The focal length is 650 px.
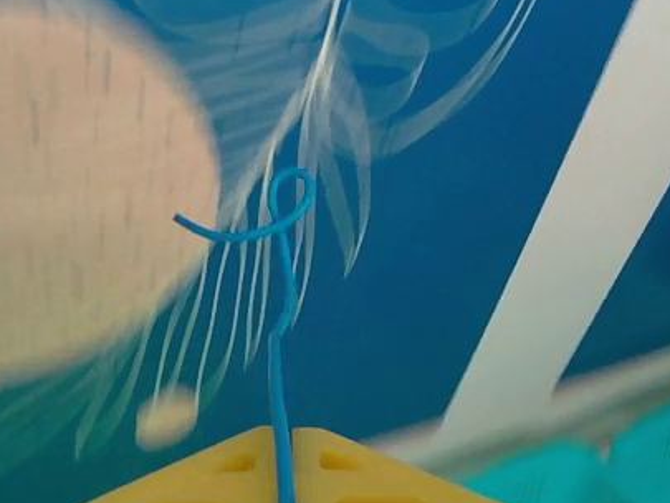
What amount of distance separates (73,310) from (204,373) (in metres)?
0.089

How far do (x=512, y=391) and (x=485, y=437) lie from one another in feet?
0.169

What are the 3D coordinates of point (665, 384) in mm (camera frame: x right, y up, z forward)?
(329, -132, 684)

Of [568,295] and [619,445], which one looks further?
[619,445]

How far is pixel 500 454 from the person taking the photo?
0.564 metres

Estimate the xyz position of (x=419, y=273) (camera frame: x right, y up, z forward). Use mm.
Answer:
(48, -13, 384)

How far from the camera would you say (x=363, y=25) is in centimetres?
26.4

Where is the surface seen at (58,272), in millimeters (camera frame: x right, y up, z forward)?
(-114, -9, 260)

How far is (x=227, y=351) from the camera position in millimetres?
341

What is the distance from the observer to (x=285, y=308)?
33.4cm

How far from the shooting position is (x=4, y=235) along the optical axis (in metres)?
0.238

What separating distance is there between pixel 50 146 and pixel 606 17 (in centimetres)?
27.5

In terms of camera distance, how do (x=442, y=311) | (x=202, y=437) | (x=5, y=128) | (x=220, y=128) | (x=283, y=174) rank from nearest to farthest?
1. (x=5, y=128)
2. (x=220, y=128)
3. (x=283, y=174)
4. (x=202, y=437)
5. (x=442, y=311)

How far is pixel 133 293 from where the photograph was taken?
28.7 centimetres

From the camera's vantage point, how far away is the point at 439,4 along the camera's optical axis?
27.7 centimetres

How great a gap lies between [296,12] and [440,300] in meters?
0.221

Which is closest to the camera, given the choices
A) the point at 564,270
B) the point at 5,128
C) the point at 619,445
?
the point at 5,128

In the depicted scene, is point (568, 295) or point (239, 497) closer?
point (239, 497)

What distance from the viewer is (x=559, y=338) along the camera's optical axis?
0.525 metres

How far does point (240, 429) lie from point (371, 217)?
15.4 centimetres

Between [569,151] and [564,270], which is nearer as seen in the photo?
[569,151]

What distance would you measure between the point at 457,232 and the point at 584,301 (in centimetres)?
18.2

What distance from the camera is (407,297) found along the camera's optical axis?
0.392 m
